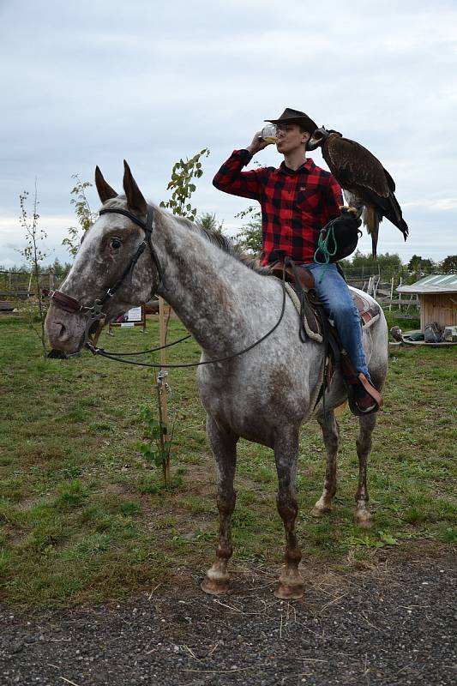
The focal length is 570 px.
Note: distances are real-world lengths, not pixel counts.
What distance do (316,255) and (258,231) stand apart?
25.8 metres

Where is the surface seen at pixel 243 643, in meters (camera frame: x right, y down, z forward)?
(0.09, 1.82, 3.43)

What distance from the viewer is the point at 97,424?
7.99 m

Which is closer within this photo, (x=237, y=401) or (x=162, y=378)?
(x=237, y=401)

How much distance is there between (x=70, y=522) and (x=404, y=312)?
17.8m

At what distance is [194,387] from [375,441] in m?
3.97

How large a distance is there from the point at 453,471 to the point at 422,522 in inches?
58.3

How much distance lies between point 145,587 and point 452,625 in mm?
2051

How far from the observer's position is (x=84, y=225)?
9.47 meters

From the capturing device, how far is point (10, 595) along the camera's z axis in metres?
3.89

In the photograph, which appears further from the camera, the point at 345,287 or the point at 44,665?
the point at 345,287

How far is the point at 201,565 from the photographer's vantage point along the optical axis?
4.37 metres

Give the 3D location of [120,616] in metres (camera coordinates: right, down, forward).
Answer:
(-0.70, 1.78, 3.68)

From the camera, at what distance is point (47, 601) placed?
3828 millimetres

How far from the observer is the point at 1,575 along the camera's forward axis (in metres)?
4.11

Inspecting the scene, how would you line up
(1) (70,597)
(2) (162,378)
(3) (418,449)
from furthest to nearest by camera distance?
(3) (418,449) → (2) (162,378) → (1) (70,597)

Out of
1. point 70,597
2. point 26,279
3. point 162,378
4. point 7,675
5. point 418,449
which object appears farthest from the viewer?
point 26,279

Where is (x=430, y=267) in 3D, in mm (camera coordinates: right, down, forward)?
(9859, -3655, 27609)

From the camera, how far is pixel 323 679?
3092 millimetres

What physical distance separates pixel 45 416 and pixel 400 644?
20.8 ft

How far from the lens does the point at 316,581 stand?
415 centimetres

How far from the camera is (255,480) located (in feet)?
20.0
